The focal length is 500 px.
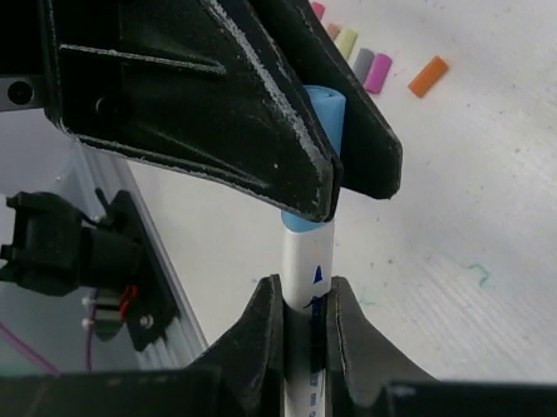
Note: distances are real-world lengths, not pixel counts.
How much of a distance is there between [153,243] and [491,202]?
1.217 ft

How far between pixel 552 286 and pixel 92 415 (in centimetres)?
28.7

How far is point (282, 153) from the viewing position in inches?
3.75

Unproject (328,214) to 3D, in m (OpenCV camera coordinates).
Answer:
(0.010, 0.001, 0.094)

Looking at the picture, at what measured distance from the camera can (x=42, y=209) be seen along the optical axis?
467 mm

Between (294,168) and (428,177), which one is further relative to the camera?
(428,177)

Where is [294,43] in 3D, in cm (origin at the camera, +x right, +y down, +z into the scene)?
(0.3, -3.5, 10.4)

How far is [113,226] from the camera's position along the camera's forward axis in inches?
23.86

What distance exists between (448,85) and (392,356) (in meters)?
0.295

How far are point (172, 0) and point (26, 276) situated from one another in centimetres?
41.4

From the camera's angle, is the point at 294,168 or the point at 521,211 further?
the point at 521,211

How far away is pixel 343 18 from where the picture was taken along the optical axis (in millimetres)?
427

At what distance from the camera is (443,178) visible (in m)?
0.327

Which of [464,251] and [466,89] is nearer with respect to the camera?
[464,251]

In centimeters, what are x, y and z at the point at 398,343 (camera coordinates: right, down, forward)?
(8.0, 9.0, 32.6)

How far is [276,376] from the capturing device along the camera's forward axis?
0.260 feet

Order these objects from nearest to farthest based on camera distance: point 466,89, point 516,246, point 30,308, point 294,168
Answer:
point 294,168
point 516,246
point 466,89
point 30,308

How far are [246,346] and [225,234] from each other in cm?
39.2

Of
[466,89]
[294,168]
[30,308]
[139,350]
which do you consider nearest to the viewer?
[294,168]

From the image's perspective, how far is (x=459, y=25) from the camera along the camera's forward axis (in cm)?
34.2

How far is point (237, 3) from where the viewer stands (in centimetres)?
9.6

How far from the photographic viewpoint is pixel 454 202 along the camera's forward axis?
318 millimetres

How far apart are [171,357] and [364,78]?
321mm
